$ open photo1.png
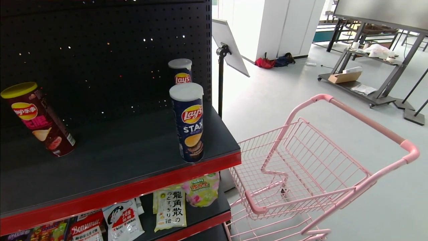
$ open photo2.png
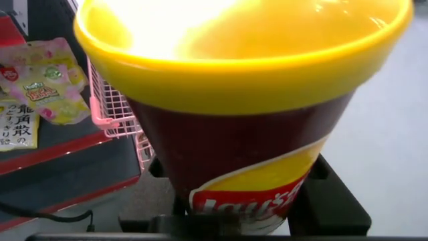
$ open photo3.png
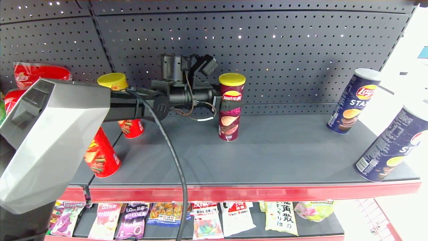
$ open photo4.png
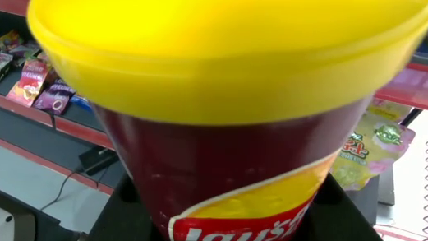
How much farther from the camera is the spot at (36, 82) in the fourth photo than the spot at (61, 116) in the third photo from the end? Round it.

15 cm.

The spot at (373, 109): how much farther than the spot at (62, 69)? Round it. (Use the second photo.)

91 cm.

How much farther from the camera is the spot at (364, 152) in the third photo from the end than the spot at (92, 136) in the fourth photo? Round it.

58 cm.

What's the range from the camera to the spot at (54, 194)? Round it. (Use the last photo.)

115 cm.

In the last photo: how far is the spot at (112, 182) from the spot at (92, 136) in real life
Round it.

39 cm.

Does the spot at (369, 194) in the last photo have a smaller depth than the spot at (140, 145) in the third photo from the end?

Yep.

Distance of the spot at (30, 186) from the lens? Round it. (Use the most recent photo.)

118 cm.

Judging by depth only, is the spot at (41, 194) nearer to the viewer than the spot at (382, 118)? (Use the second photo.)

Yep.

